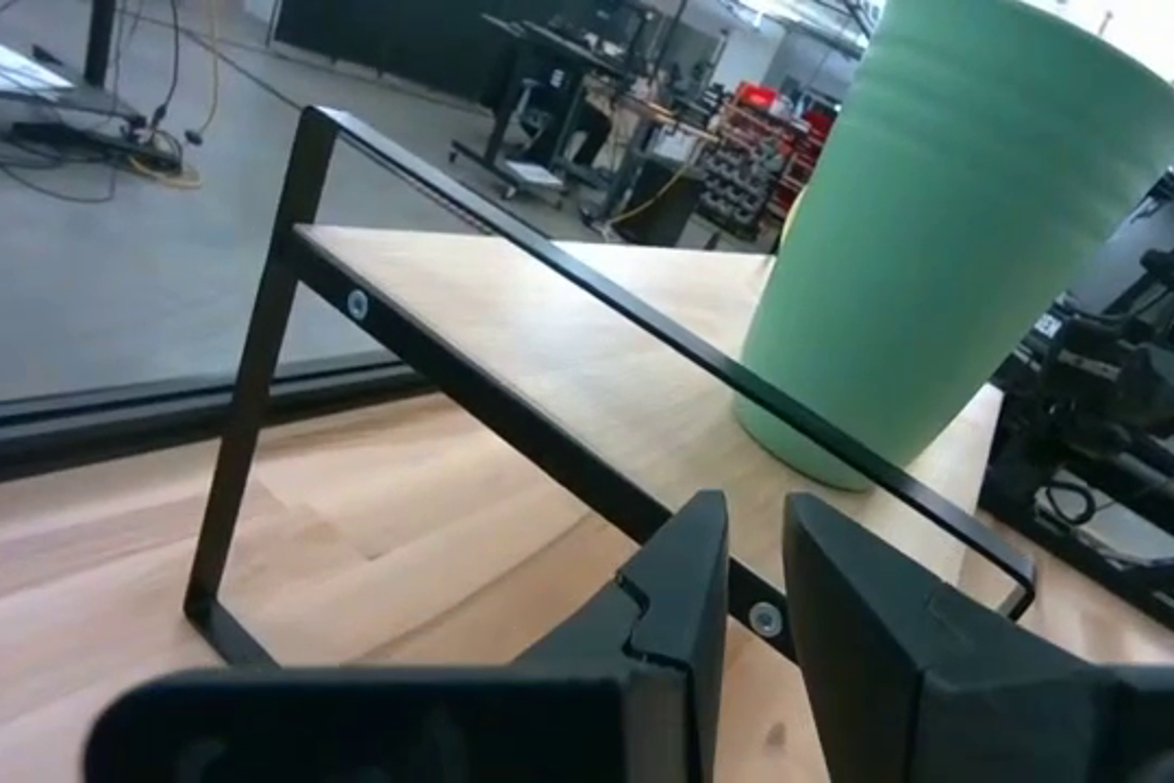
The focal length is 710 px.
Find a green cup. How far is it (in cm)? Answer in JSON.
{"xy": [1014, 131], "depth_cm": 15.4}
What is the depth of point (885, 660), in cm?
6.4
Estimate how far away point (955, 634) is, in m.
0.06
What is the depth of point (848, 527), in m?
0.09
